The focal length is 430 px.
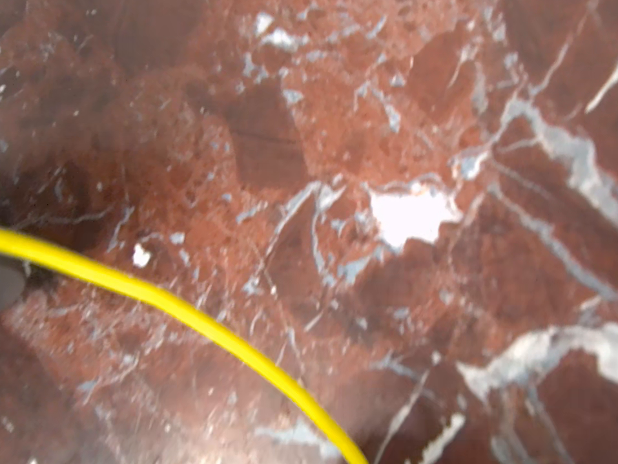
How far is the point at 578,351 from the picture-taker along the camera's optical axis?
0.286 ft

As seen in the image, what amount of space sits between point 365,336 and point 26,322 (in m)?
0.106

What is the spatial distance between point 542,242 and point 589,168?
0.019m

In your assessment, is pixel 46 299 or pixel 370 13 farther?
pixel 46 299

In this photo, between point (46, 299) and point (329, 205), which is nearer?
point (329, 205)

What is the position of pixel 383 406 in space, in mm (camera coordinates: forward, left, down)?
(99, -18, 38)

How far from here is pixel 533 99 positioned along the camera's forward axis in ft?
0.330

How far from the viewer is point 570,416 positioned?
0.281 feet

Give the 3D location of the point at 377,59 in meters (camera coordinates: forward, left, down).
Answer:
(0.117, -0.019, -0.043)

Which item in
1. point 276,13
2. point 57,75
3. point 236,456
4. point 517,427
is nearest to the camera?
point 517,427

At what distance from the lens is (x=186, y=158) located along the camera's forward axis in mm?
132

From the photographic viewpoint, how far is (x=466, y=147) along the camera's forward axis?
10.4 cm

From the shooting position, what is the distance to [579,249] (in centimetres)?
9.1

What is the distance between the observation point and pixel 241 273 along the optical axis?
0.119 meters

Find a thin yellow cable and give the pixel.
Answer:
(212, 329)

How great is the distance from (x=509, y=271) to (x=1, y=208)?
15.9cm

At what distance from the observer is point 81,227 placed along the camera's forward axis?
0.141 m

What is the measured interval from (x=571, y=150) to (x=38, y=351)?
0.155 metres
